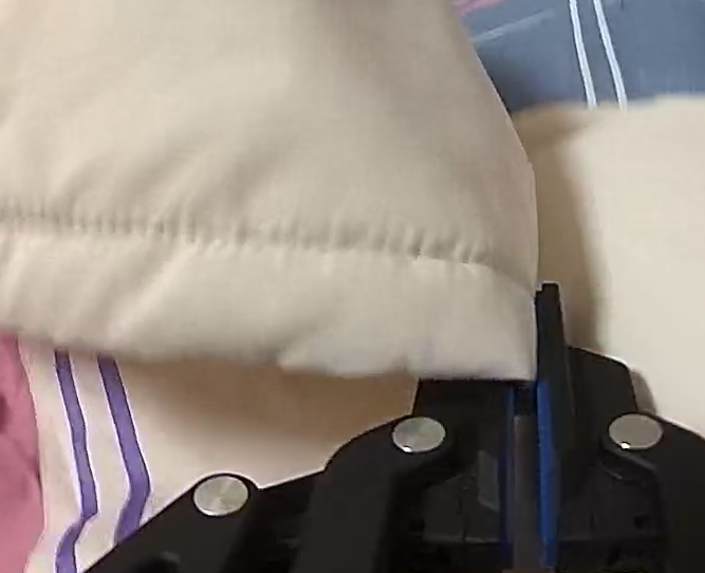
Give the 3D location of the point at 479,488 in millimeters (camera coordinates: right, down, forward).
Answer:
(15, 27, 82)

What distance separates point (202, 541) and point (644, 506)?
0.175 ft

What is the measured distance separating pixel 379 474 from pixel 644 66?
0.732ft

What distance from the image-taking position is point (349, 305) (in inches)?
3.79

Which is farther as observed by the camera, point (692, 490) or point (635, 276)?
point (635, 276)

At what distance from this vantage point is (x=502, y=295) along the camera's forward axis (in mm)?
101

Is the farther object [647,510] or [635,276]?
[635,276]

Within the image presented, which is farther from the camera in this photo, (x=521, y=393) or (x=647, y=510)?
(x=521, y=393)

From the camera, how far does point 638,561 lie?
0.073 meters

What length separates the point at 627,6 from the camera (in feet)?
0.873

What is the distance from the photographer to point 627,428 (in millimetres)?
81

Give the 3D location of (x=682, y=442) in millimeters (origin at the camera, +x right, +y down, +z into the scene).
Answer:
(41, 22, 77)

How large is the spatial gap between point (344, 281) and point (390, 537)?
0.039 metres

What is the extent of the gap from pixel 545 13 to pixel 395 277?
10.20 inches

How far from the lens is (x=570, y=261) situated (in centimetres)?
12.7

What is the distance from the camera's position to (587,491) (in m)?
0.078

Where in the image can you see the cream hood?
(136, 87)

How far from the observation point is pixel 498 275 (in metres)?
0.102
